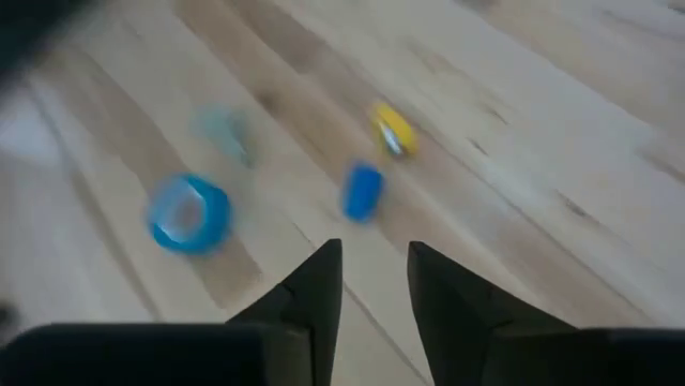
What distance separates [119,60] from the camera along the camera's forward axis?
37.5cm

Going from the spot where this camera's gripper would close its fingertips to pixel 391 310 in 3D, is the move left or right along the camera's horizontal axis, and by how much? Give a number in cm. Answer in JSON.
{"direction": "right", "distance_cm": 2.3}

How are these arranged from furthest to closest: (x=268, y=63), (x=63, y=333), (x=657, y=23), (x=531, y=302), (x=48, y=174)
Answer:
(x=48, y=174), (x=268, y=63), (x=657, y=23), (x=531, y=302), (x=63, y=333)

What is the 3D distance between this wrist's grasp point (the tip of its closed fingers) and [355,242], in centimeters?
14.8

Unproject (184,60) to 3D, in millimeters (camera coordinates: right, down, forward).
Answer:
(-159, -133, 348)

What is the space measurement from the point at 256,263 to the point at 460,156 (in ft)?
0.57

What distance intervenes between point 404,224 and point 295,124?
0.12 metres

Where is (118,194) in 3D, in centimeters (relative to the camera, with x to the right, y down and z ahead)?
(-21.2, 0.1, 32.8)

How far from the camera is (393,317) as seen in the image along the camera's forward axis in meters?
0.24

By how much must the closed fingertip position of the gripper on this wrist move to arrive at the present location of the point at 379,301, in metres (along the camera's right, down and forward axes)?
(0.015, 0.056, 0.132)

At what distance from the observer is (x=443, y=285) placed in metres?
0.08

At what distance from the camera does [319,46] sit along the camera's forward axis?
1.010ft

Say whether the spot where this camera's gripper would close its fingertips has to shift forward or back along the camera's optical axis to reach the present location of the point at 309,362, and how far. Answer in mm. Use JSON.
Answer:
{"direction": "back", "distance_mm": 51}

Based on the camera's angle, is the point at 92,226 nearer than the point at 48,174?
Yes

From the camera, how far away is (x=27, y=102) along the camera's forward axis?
0.40 m

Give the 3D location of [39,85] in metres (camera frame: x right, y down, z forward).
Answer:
(-0.352, -0.125, 0.401)

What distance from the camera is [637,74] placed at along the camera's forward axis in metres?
0.23

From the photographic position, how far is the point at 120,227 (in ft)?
1.04

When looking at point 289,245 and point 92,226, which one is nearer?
point 289,245

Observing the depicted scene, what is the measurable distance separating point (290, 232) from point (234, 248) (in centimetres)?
4.9

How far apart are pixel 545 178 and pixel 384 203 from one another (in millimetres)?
109

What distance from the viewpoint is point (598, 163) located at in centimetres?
22.6

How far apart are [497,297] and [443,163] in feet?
0.63

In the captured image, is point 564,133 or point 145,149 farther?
point 145,149

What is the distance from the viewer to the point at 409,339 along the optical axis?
0.23 m

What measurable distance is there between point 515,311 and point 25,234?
45.1cm

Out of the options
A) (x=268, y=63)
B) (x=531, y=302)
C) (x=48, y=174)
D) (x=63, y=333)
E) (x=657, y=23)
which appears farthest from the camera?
(x=48, y=174)
